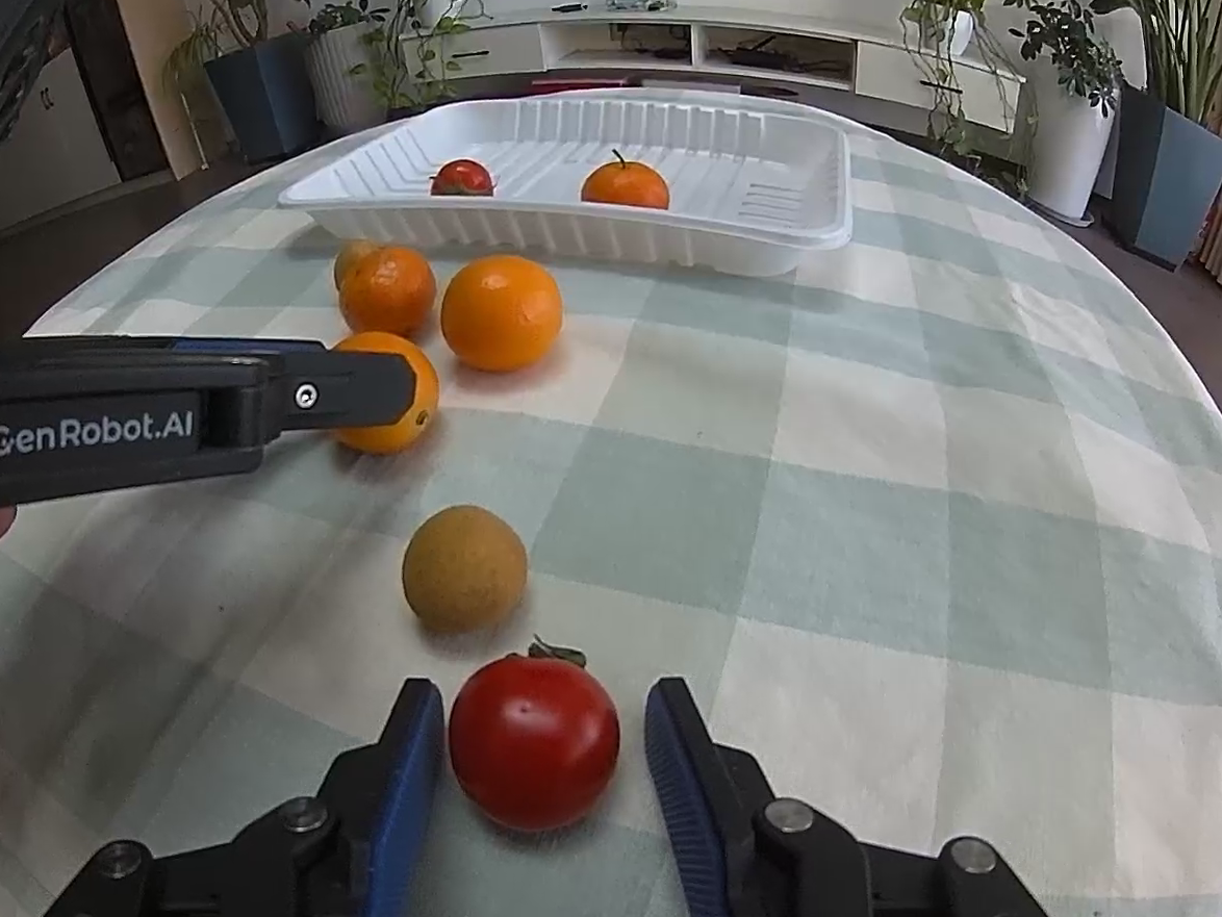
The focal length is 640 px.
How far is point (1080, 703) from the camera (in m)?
0.112
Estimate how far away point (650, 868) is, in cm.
10.9
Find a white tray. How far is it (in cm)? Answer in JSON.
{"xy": [756, 175], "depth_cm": 30.5}
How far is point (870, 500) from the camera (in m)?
0.155
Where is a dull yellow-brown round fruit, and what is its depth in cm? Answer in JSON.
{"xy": [466, 560], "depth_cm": 13.3}
